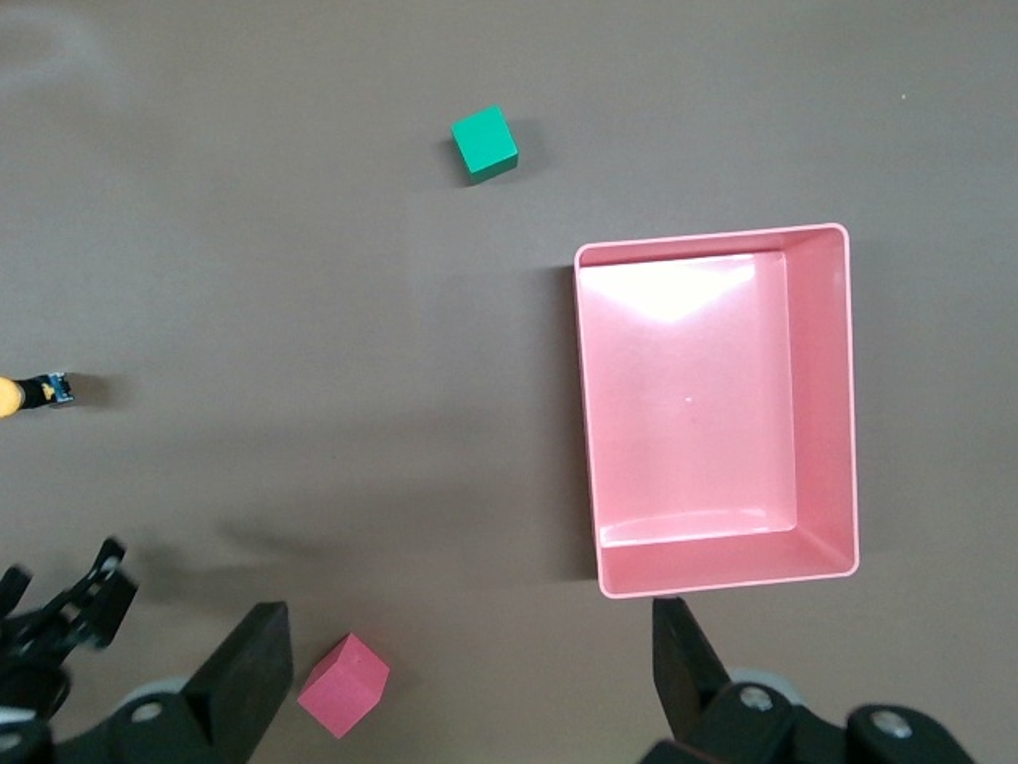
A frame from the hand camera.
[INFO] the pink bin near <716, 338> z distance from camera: 0.64 m
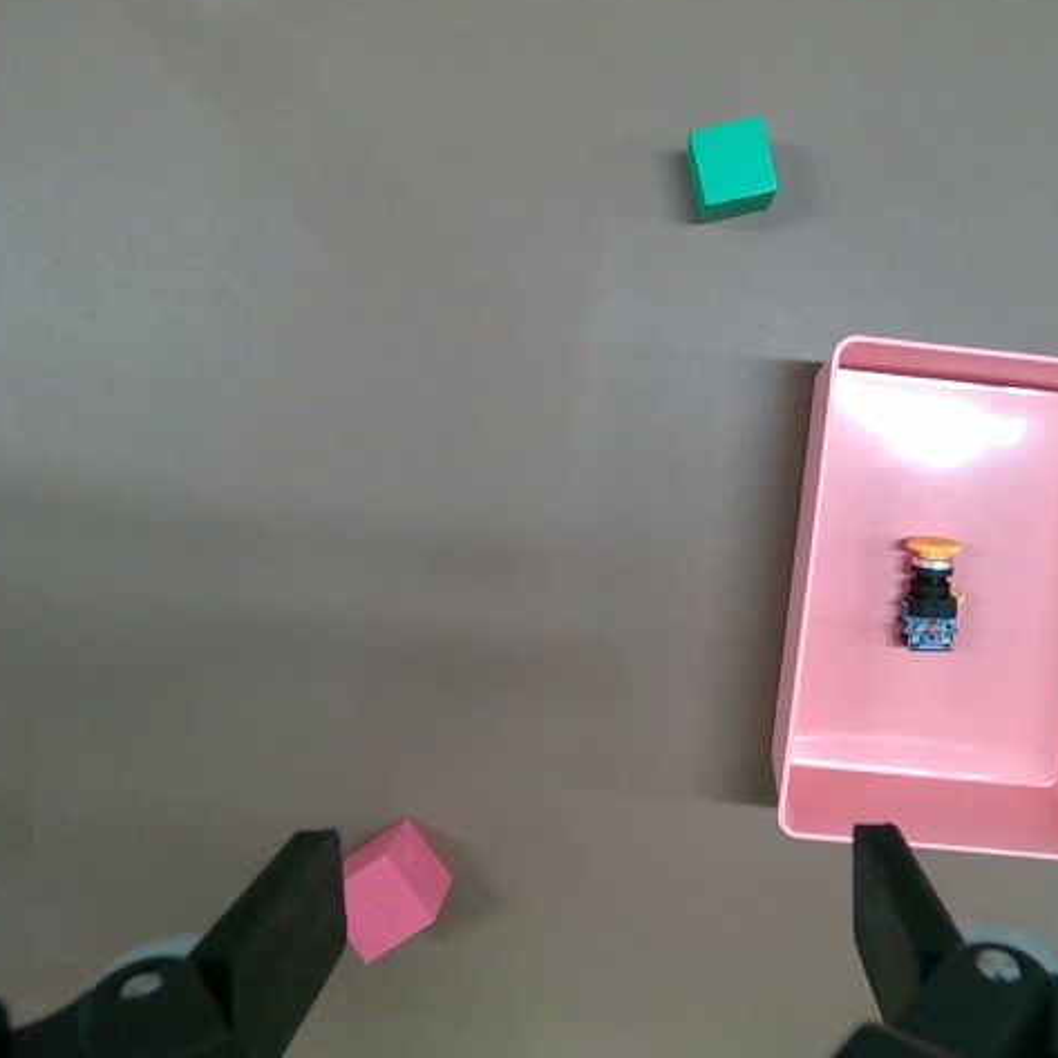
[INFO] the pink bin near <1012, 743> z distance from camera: 0.66 m
